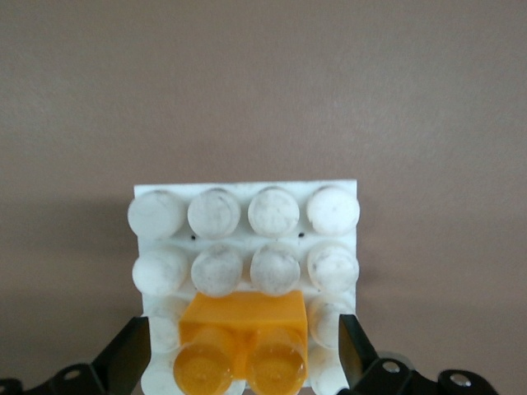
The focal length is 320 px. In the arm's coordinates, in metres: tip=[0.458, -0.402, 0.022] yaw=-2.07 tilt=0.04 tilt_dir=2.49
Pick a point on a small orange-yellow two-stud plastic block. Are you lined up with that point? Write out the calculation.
Small orange-yellow two-stud plastic block: at (248, 336)
Where the gripper would land: (246, 321)
Gap right in the picture ≈ 0.002 m
Gap up in the picture ≈ 0.002 m
Picture right, in the arm's axes = (cos(yaw), sin(yaw)) = (cos(-2.07), sin(-2.07)) = (-0.479, -0.878)
Picture up, in the arm's axes = (-sin(yaw), cos(yaw)) = (0.878, -0.479)
Move = gap right × picture right + gap up × picture up = 0.002 × (-0.479, -0.878) + 0.002 × (0.878, -0.479) = (0.001, -0.003) m
Target = tip + move = (0.458, -0.402) + (0.001, -0.003) = (0.459, -0.405) m
Length of the move = √(0.001² + (-0.003)²) = 0.003 m
Lined up (within 0.02 m)? 0.003 < 0.02, so yes
